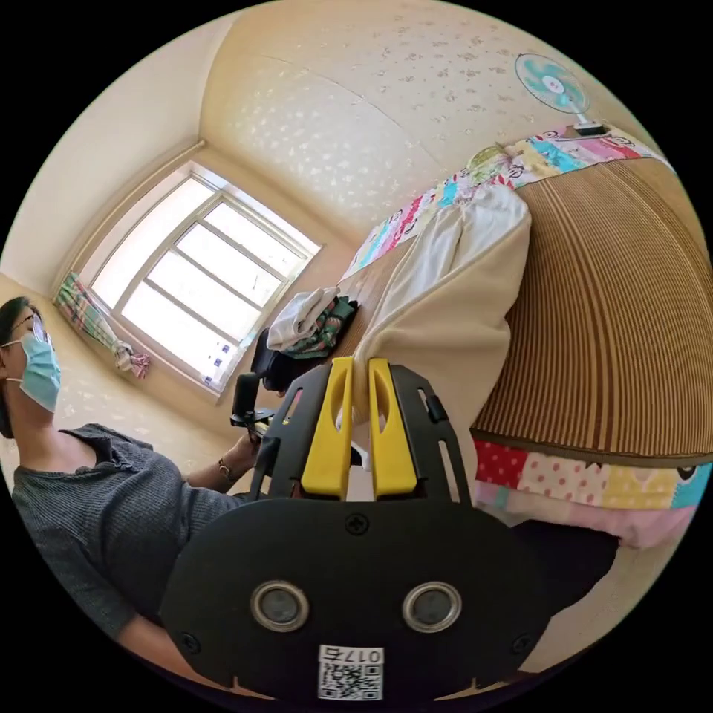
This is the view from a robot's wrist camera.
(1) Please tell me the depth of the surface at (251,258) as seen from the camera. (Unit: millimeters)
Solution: about 1830 millimeters
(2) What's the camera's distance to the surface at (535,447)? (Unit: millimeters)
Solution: about 191 millimeters
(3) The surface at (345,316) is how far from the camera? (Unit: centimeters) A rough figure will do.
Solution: about 86 centimeters
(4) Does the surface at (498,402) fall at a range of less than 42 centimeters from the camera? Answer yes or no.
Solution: yes
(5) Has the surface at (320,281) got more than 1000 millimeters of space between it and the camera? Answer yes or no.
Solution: yes
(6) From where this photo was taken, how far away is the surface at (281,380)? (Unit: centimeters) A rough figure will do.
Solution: about 100 centimeters
